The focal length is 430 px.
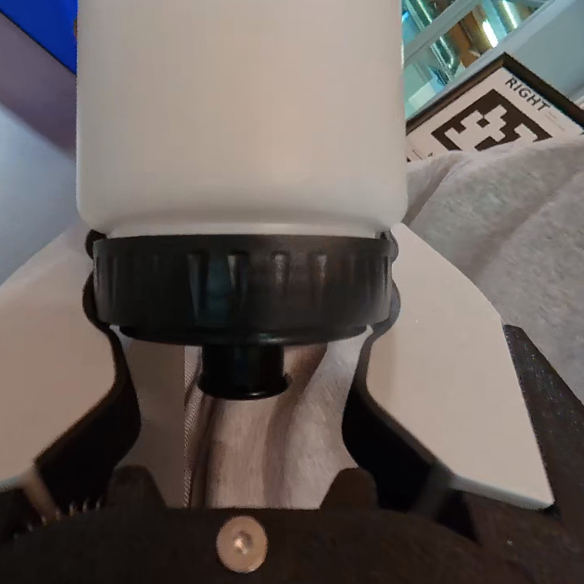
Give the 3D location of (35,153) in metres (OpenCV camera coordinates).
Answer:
(-0.161, -0.088, 0.245)

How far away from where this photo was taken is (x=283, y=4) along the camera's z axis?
7.0 cm

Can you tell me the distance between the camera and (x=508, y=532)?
0.201ft

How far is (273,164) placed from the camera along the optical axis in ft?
0.235

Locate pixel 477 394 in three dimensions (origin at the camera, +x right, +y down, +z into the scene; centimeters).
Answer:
(3.0, 1.6, 7.8)

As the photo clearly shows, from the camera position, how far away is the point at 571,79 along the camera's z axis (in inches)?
116.25

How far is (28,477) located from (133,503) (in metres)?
0.016

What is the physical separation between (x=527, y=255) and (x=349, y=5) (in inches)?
10.57

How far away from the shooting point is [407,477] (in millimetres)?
72

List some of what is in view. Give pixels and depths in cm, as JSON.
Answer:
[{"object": "grey sleeve", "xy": [569, 292], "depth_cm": 27.4}, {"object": "black-and-white marker board", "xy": [497, 120], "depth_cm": 84.2}, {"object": "black screw cap", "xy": [239, 292], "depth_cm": 7.2}]

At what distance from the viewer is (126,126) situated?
73 millimetres

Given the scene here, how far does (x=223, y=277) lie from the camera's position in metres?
0.071

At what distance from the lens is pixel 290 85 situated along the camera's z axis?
71 mm

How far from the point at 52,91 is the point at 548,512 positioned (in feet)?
1.241
